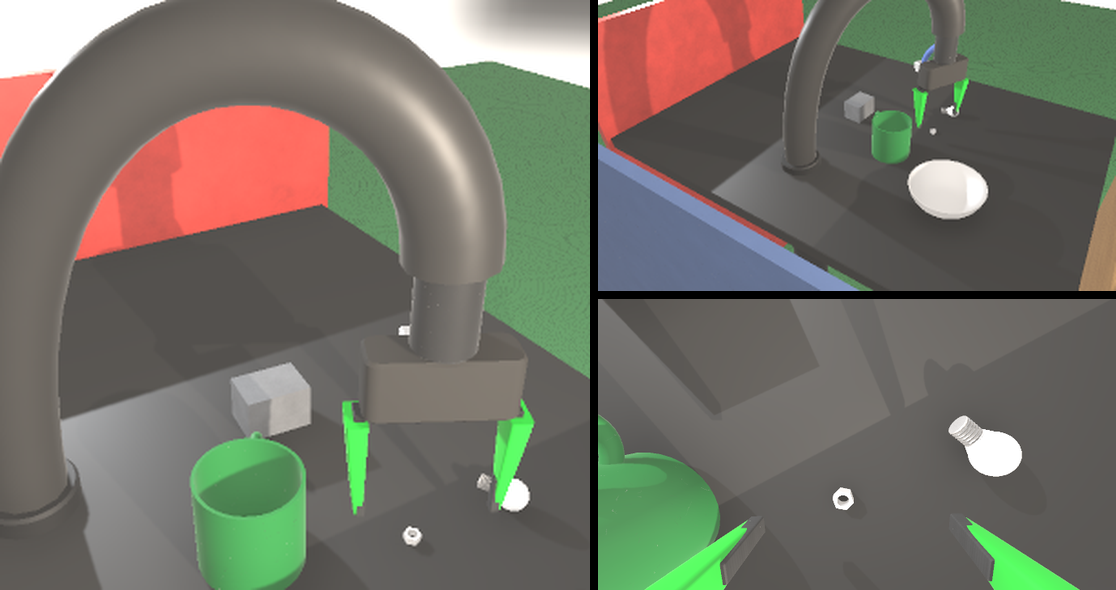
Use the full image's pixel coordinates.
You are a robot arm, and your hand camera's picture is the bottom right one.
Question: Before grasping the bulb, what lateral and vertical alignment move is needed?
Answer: 74 mm right; 41 mm up.

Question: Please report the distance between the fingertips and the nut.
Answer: Roughly 32 mm.

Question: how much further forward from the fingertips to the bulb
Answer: Roughly 9 mm.

